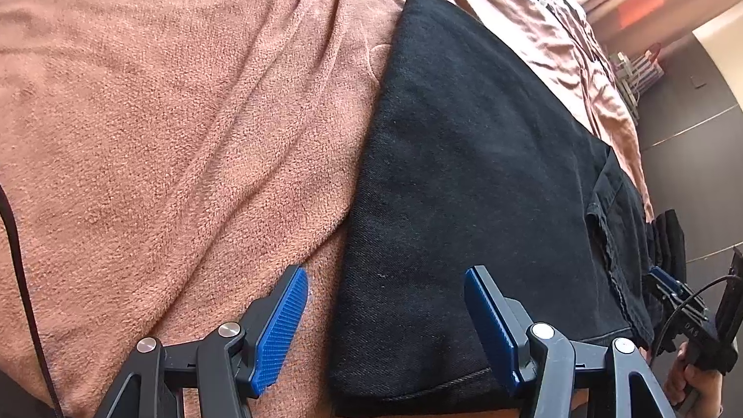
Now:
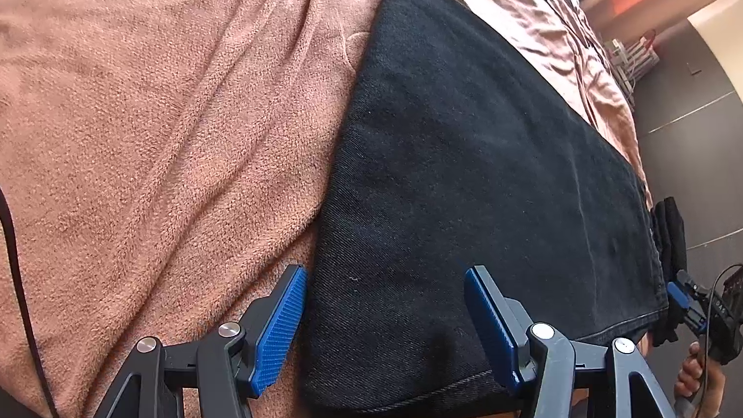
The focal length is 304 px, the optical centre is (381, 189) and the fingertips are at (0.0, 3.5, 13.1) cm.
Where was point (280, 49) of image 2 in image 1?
[309, 58]
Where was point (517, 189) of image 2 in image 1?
[524, 197]
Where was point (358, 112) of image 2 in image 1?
[384, 122]
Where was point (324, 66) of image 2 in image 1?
[350, 75]
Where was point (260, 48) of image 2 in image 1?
[291, 56]
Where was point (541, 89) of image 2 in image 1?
[548, 102]
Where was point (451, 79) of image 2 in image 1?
[467, 92]
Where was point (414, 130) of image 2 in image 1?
[433, 140]
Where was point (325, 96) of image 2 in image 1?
[352, 104]
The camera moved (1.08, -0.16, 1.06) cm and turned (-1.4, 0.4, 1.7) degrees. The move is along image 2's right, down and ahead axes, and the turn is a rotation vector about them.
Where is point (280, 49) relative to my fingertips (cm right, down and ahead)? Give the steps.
Same point in image 1: (309, 58)
Lens distortion: too large to triangulate
Depth ≈ 14.8 cm
Right of the camera ≈ -5.6 cm
Down from the camera ≈ -7.7 cm
Offset = (right, down, depth) − fingertips = (-5.6, -7.7, 14.8) − (0.0, 3.5, 13.1) = (-5.6, -11.2, 1.7) cm
Between the fingers? no
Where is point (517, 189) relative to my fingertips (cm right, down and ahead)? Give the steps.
Same point in image 1: (524, 197)
Lens distortion: small
Corrected for the turn = (524, 197) rotated by (1.4, -0.4, -1.7) degrees = (521, 185)
Parallax in x = 521 − 517 = 4 px, too small to triangulate
Depth ≈ 19.2 cm
Right of the camera ≈ 9.2 cm
Down from the camera ≈ 0.0 cm
Offset = (right, down, depth) − fingertips = (9.2, 0.0, 19.2) − (0.0, 3.5, 13.1) = (9.2, -3.5, 6.1) cm
Between the fingers? no
